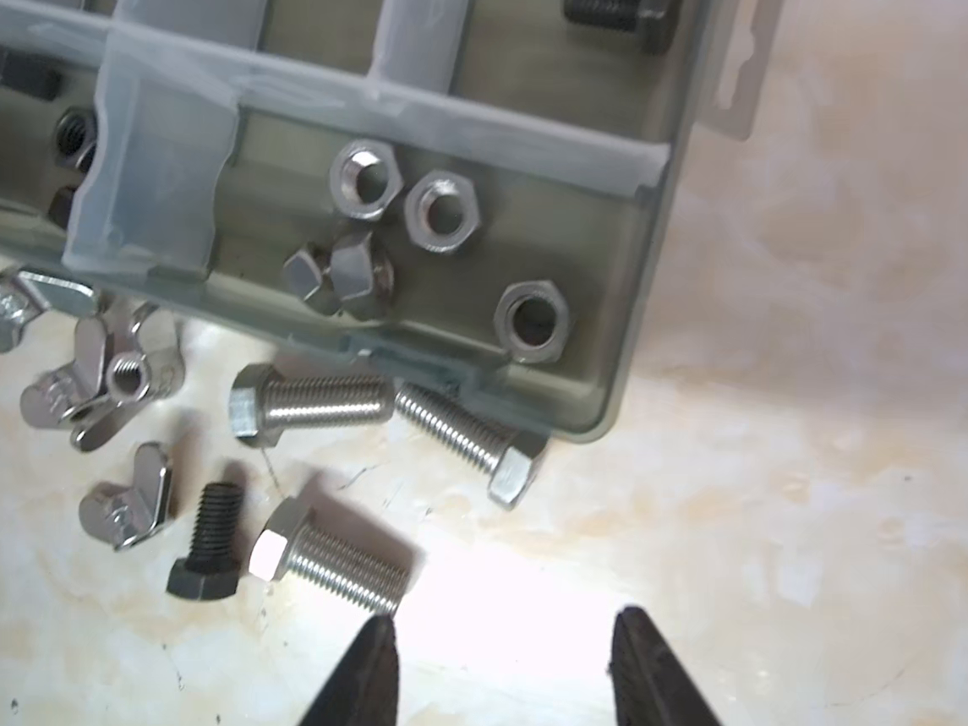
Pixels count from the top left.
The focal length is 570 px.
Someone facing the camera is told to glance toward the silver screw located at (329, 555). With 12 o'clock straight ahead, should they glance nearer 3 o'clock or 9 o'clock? 3 o'clock.
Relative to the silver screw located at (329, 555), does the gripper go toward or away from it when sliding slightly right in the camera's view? Away from.
